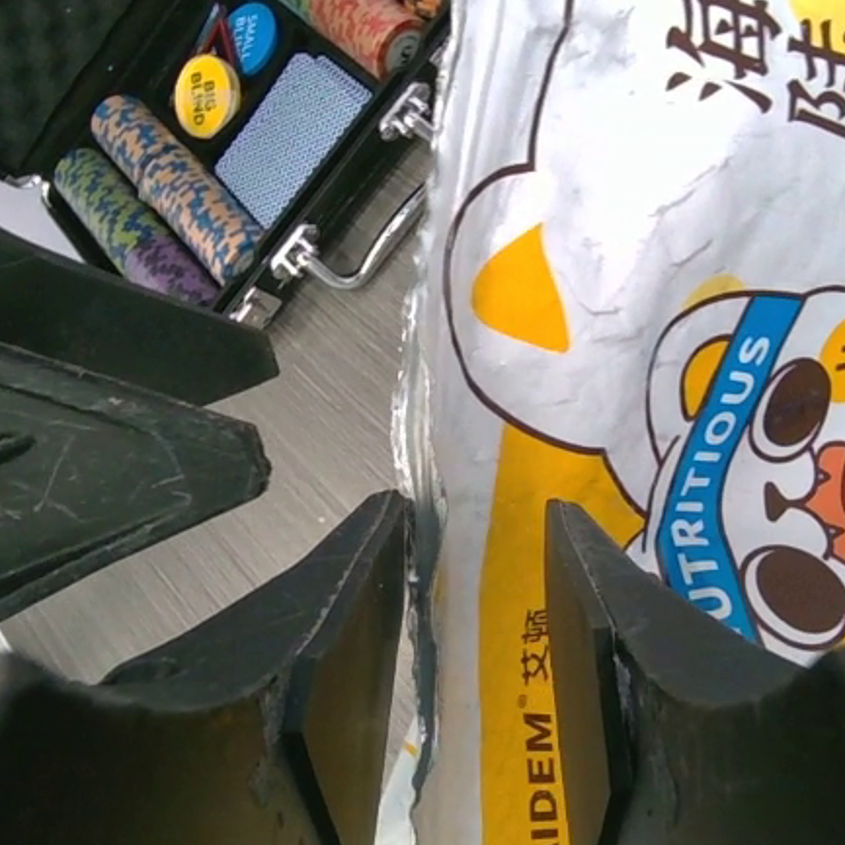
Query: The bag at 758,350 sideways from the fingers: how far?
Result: Right 65 mm.
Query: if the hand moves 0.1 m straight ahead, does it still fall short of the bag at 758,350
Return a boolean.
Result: False
